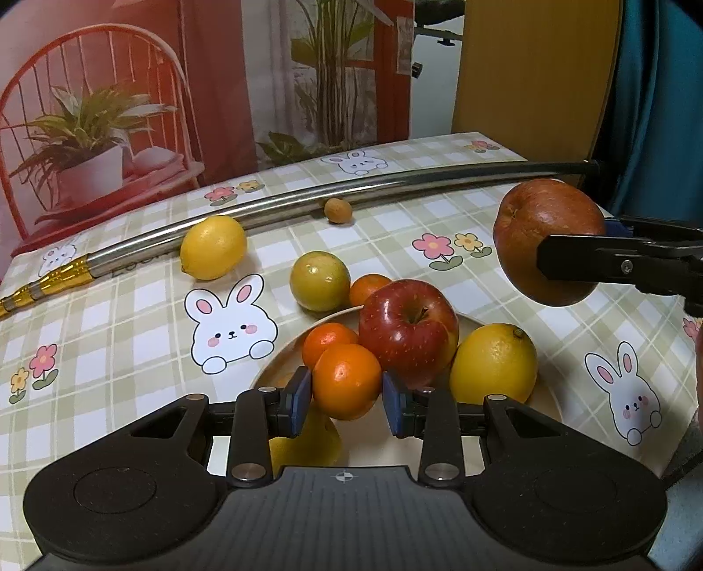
1. depth from camera for the crowded plate near [552, 406]
Round it. Write numbers in words.
sixteen centimetres
2. Is it the spot at [588, 293] or the spot at [403, 146] that's closer to the camera?
the spot at [588, 293]
3. Is the orange near [346, 381] out past 5.9 centimetres from the camera? (yes/no)
yes
